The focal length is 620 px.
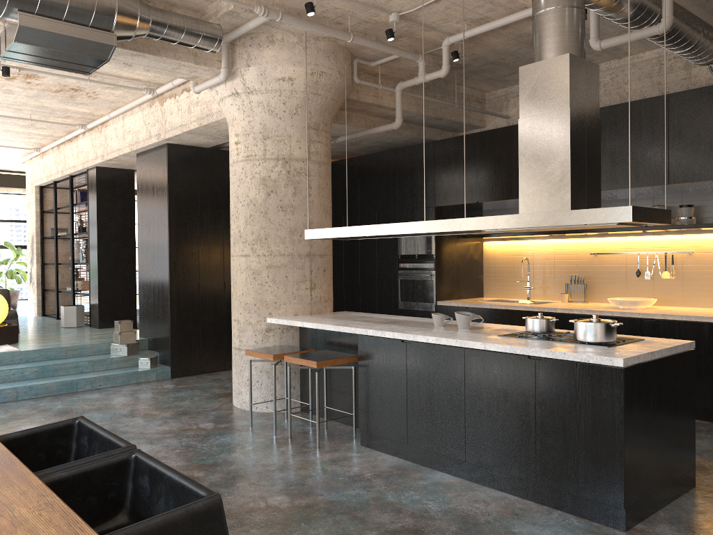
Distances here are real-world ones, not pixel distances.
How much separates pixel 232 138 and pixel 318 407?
2.98 meters

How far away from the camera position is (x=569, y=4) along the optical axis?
396 cm

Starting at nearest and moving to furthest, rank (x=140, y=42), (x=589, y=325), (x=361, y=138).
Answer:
(x=589, y=325) → (x=140, y=42) → (x=361, y=138)

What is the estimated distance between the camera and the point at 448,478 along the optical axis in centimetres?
423

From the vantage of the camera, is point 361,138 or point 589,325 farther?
point 361,138

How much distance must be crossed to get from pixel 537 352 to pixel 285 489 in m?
1.86

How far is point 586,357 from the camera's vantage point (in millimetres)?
3501

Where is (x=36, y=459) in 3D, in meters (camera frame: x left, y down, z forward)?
(1.52, 0.91, 2.93)

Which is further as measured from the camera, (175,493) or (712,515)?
(712,515)

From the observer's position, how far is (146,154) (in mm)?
8374

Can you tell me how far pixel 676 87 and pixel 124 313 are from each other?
842 centimetres

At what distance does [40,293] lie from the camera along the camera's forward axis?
40.0 feet

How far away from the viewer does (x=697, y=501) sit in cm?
378

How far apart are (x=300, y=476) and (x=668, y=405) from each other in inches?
95.4

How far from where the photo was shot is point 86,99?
8.14 metres

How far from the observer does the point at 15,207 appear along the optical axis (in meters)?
14.6

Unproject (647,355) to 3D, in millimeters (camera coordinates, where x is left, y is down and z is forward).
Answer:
(-1672, 505, 3542)

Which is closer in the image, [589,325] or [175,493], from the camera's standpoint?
[175,493]

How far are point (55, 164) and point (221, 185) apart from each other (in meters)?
4.50

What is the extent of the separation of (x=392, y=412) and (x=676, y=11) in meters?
3.93

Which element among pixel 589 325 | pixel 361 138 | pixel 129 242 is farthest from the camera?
pixel 129 242

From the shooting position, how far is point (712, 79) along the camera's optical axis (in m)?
6.43

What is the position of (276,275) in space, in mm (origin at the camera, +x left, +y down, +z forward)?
(786, 79, 6090)
